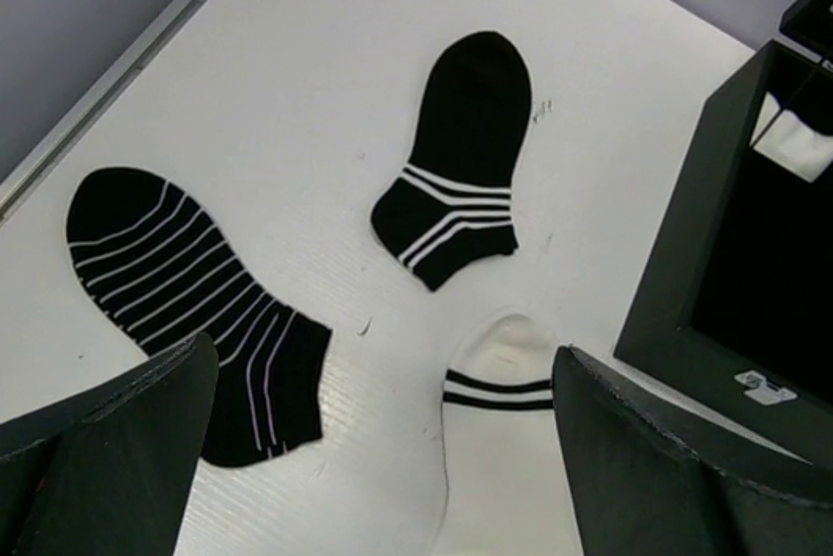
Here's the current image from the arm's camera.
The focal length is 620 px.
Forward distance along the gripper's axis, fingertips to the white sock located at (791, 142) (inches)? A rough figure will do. 11 inches from the fingertips.
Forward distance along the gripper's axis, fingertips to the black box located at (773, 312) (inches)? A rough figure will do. 7 inches from the fingertips.
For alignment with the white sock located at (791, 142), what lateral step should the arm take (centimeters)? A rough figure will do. For the white sock located at (791, 142): 28 centimeters right.
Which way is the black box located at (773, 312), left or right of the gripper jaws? I'm going with right.
